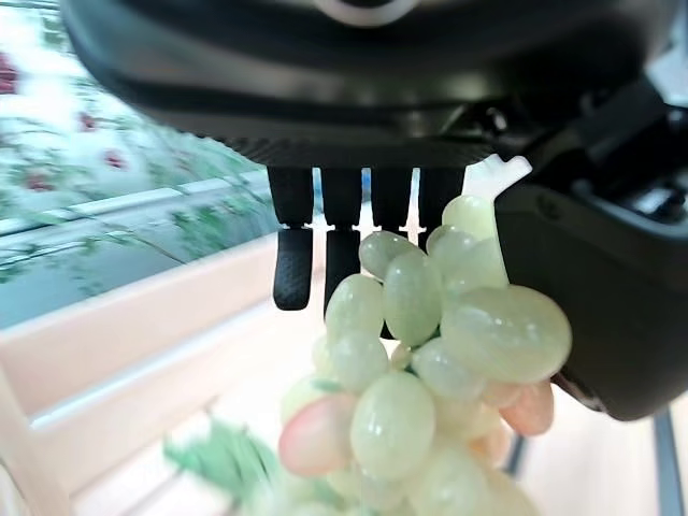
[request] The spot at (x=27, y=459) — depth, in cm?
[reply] 20.7cm
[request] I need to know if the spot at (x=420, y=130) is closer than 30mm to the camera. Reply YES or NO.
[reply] NO
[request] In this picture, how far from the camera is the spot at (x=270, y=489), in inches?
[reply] 6.5in
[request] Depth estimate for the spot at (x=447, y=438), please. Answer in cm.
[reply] 8.7cm
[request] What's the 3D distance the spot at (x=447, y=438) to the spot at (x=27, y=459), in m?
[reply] 0.279m
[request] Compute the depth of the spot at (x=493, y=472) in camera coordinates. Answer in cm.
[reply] 8.9cm
